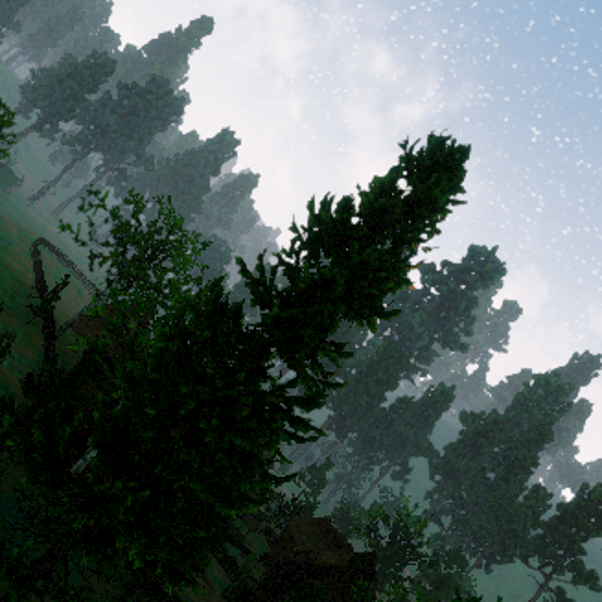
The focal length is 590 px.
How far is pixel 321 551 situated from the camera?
56.0m

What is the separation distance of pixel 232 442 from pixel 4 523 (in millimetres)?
15421

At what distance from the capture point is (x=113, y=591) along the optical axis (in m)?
30.1

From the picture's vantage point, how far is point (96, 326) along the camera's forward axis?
7157cm

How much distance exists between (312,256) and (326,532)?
149 feet

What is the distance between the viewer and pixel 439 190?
19.2m

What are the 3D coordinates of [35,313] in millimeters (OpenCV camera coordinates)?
(-23348, 981, 51201)

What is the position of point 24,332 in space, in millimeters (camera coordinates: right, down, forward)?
(-23408, 2498, 49337)

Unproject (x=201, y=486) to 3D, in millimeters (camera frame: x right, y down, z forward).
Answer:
(-3000, 5491, 17823)

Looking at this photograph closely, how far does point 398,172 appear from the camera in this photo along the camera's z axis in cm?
1990

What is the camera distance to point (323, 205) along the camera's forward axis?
20.5 metres

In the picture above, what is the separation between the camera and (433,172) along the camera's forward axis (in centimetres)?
2026

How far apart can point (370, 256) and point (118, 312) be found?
15555 millimetres

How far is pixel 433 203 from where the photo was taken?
65.7ft

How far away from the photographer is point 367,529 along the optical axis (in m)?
71.3
